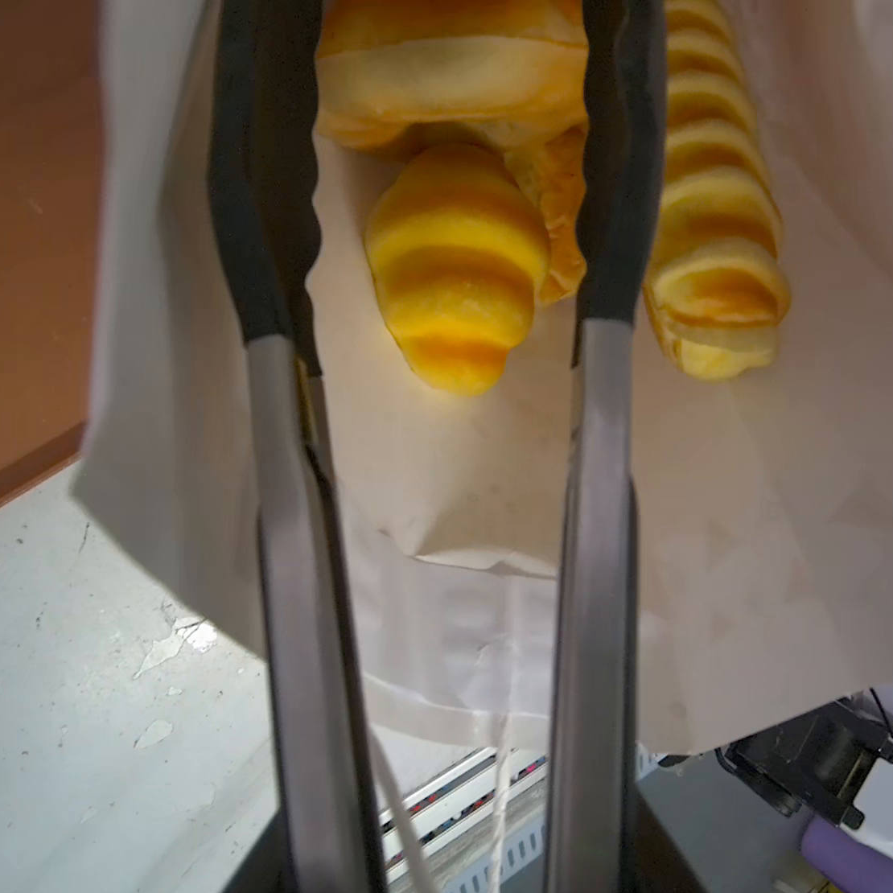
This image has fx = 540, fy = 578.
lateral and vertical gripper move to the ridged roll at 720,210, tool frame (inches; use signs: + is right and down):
[3.2, -3.2]
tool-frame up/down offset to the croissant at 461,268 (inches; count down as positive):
-2.5
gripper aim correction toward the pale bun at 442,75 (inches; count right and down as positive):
[-0.2, -4.5]
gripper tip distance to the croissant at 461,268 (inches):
5.6
